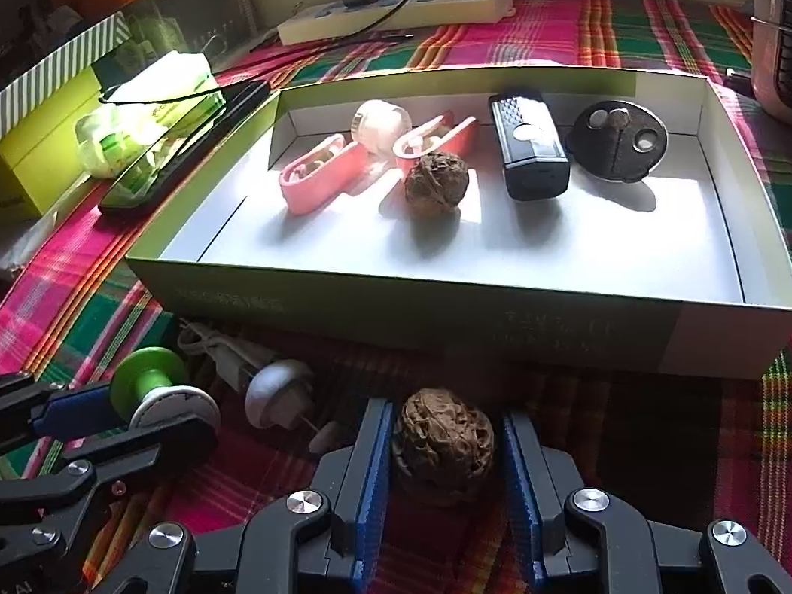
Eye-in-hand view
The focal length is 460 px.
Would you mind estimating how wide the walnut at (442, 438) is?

Approximately 0.025 metres.

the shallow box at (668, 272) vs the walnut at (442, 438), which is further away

The shallow box.

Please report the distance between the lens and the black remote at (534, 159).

Approximately 0.175 metres.

